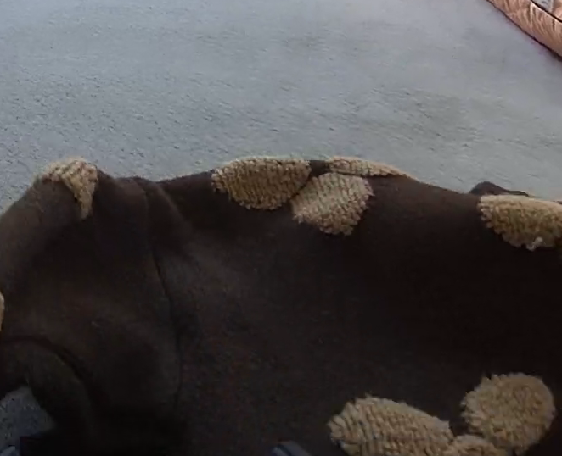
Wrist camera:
The z-distance from the camera to the bed located at <70, 66> is 20 inches.
The segment joining the brown sweater located at <325, 320> and the spot at pixel <399, 118> has a length of 12 inches.
Compared with the spot at pixel <508, 364>, the spot at pixel <36, 101> is farther from the lens by 8 inches.
Looking at the brown sweater located at <325, 320> and the spot at pixel <174, 34>, the camera sits closer to the brown sweater located at <325, 320>.
The real-world distance between the spot at pixel <136, 1> and the bed located at <70, 66> is approximately 8 inches.
In the depth comparison of the spot at pixel <136, 1> and the spot at pixel <119, 47>, the closer one is the spot at pixel <119, 47>.
Weighing the spot at pixel <161, 434> against the spot at pixel <399, 118> for camera distance, the nearer is the spot at pixel <161, 434>.
